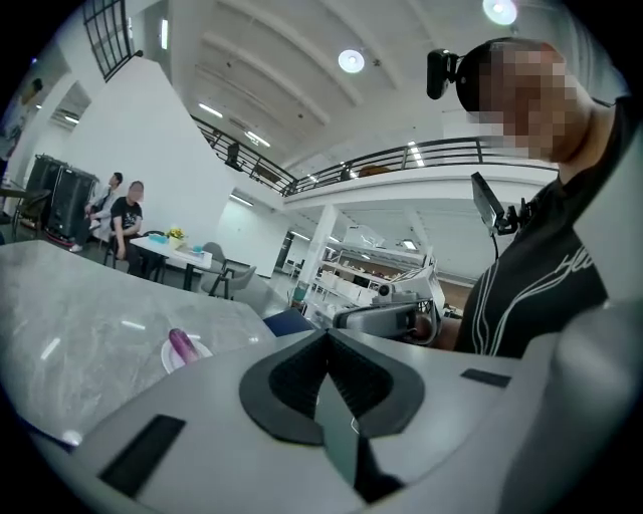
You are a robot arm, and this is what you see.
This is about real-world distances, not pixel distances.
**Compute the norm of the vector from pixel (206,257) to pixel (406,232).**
4.1 meters

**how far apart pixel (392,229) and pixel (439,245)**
1.3 meters

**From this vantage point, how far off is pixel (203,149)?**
2.1 meters

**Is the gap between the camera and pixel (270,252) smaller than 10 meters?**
yes

